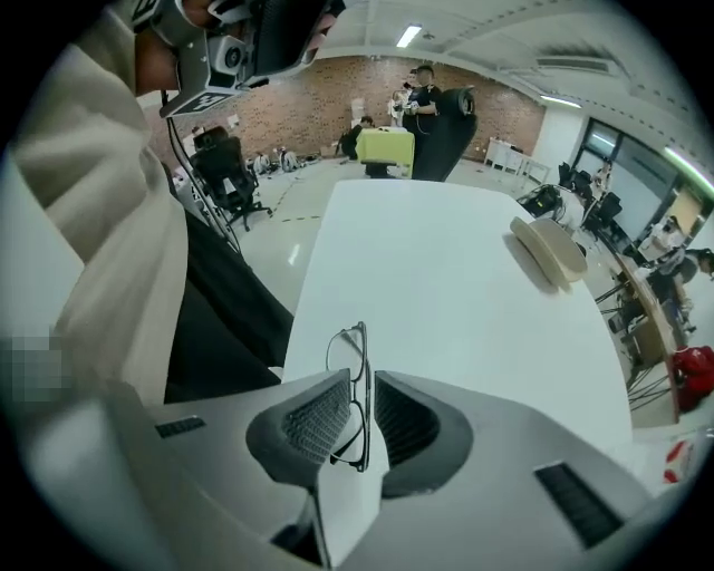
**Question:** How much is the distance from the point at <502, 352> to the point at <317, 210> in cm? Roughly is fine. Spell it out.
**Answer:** Two hundred twelve centimetres.

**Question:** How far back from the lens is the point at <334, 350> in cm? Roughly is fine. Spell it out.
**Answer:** Eighteen centimetres.

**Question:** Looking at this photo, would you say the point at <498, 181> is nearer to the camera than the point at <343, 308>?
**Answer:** No.

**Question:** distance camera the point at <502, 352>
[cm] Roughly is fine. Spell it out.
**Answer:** Seventeen centimetres.

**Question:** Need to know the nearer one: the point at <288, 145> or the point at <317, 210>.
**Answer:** The point at <317, 210>.

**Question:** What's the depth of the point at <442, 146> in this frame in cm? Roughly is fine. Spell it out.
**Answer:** Sixty-four centimetres.

